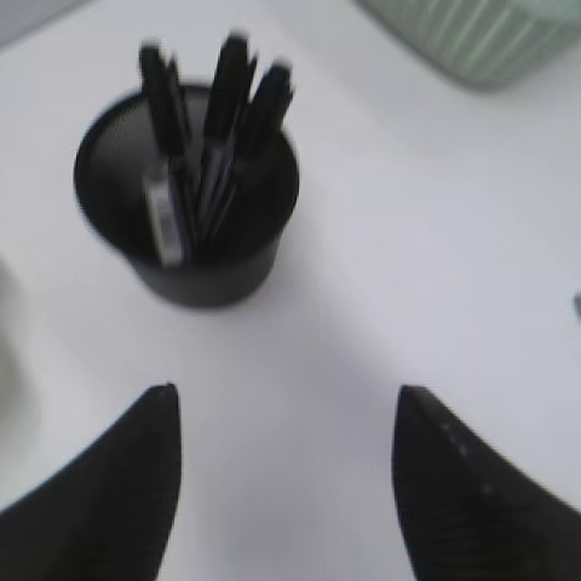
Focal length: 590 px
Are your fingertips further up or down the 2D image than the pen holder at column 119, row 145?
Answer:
Down
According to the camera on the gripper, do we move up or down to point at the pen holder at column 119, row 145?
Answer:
Up
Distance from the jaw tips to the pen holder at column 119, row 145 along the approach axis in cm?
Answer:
13.1 cm
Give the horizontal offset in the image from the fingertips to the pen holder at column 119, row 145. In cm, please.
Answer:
6.3 cm to the left
